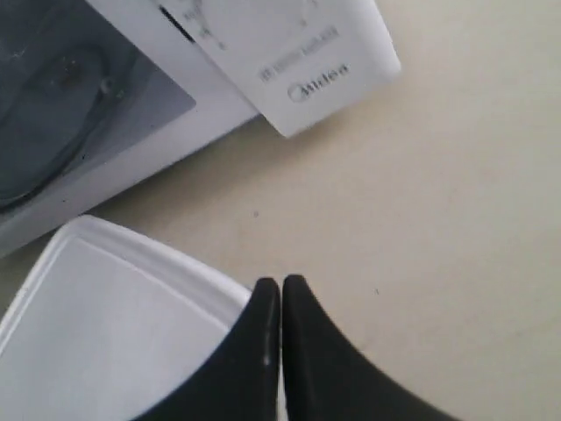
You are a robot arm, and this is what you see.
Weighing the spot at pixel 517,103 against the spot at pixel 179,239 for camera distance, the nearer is the spot at pixel 517,103.
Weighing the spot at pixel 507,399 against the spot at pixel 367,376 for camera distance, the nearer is the spot at pixel 367,376.
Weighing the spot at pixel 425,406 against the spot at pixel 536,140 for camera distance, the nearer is the spot at pixel 425,406.
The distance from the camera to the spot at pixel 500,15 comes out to 25.6 cm.
